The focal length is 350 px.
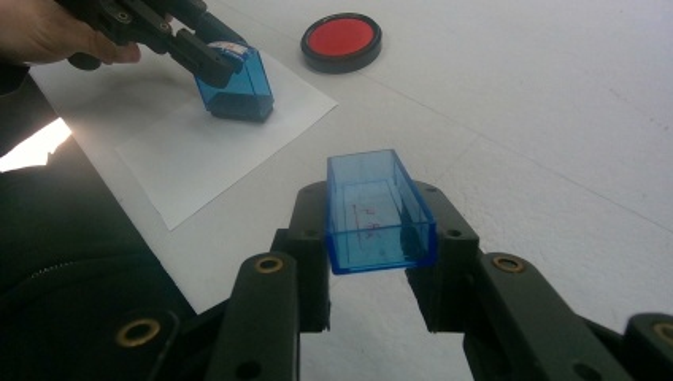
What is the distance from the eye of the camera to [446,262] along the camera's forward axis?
0.074 meters

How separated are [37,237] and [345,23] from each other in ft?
0.923

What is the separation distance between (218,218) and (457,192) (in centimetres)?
14.9

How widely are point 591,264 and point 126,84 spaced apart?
378 mm

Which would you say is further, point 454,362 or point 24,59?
point 24,59

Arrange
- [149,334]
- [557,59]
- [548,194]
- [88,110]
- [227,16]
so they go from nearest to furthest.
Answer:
1. [149,334]
2. [548,194]
3. [557,59]
4. [88,110]
5. [227,16]

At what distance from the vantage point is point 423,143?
230 millimetres

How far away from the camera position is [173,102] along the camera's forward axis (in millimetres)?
293

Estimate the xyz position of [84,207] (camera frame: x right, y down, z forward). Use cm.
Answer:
(-17.5, 1.2, 23.8)

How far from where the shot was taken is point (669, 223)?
0.177 meters

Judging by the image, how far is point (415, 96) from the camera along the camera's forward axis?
0.839ft

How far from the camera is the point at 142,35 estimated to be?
0.214 m

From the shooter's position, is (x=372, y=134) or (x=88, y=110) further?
(x=88, y=110)

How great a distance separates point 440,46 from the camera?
28.4 centimetres

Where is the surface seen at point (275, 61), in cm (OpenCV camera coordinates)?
(-5.4, -11.4, 30.5)

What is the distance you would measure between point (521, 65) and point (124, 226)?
304 millimetres

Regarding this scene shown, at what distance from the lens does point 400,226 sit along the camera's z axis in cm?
7.7

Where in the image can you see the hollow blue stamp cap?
[378, 210]
